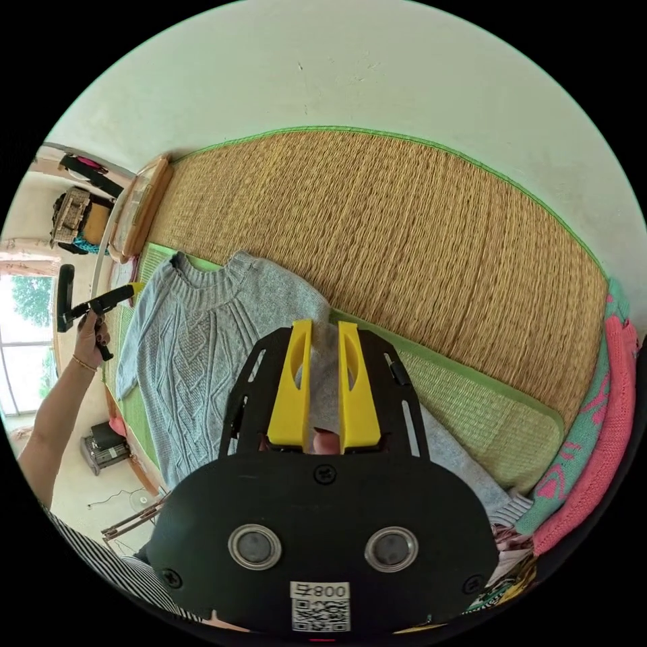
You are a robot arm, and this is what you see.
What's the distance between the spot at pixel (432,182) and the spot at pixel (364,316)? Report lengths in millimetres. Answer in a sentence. Taking depth into account, the spot at pixel (432,182) and the spot at pixel (364,316) are 215 mm apart.
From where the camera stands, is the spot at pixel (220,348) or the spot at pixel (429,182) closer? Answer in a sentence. Comparing how far the spot at pixel (220,348) and the spot at pixel (429,182) are from the camera, the nearer is the spot at pixel (429,182).
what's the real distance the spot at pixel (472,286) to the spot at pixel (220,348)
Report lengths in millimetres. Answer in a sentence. The actual distance between the spot at pixel (472,286) and the spot at pixel (220,348) is close to 383 mm.
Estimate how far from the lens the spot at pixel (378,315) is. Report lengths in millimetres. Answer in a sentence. The camera depth at the spot at pixel (378,315) is 227 mm.
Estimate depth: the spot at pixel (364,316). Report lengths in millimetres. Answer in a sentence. The distance between the camera and the spot at pixel (364,316) comes out to 233 mm.
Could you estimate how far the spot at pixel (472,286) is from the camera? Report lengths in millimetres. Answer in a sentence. From the viewpoint of this photo, the spot at pixel (472,286) is 191 mm away.
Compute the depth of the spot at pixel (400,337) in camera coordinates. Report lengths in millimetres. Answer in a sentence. Measured from the camera, the spot at pixel (400,337) is 219 mm away.
